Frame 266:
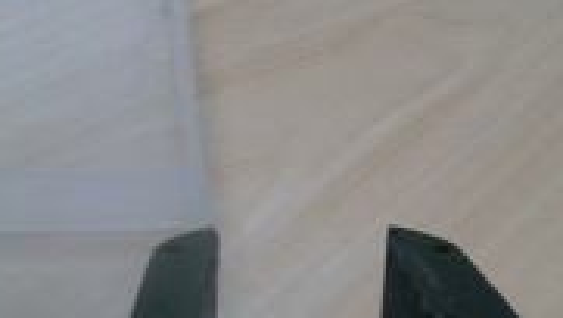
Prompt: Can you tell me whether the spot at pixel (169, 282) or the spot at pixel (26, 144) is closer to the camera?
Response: The spot at pixel (169, 282).

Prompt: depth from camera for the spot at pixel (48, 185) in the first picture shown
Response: 6 inches.

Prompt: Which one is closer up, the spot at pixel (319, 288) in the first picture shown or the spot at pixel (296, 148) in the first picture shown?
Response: The spot at pixel (319, 288) in the first picture shown.

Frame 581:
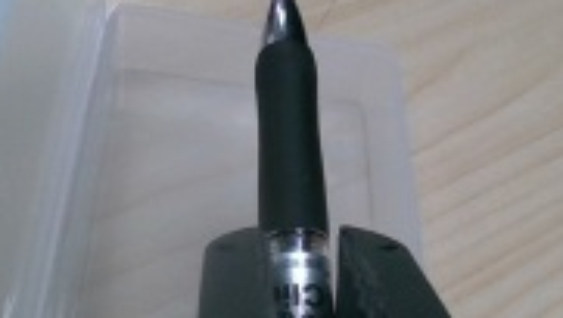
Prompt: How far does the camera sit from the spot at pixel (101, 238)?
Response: 6 inches.

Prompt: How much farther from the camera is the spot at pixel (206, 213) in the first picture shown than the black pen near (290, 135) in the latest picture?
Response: 2 inches.

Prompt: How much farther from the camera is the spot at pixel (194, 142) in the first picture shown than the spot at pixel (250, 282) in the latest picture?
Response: 3 inches.

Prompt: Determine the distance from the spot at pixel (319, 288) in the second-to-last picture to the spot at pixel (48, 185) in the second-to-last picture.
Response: 3 inches.

